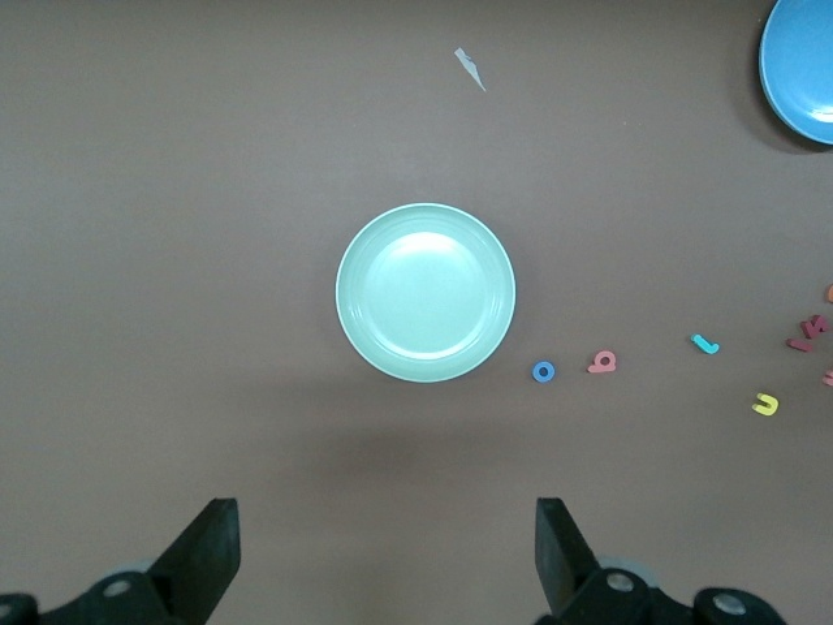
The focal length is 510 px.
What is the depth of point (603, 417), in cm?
60.0
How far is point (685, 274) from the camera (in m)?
0.58
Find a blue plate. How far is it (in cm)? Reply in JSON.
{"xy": [801, 67], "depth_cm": 55.4}
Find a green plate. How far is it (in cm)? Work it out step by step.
Position in the image: (426, 293)
Opposite edges: (335, 292), (516, 292)
Size in the image = 516 - 335 = 181 px
Actual size ≈ 19.8 cm
Distance from the camera = focal length * actual size / size in the image = 510 * 19.8 / 181 = 55.8 cm
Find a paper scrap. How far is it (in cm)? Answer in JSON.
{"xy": [469, 68], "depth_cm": 55.3}
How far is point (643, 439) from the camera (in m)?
0.60
